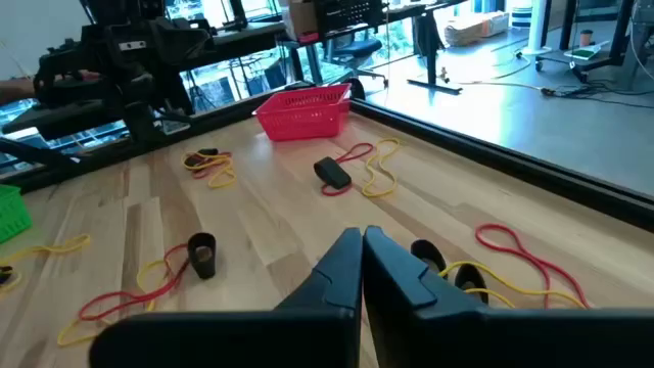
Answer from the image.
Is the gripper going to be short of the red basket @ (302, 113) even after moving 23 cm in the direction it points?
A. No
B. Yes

B. Yes

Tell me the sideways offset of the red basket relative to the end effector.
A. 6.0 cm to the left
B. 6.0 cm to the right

A. 6.0 cm to the left

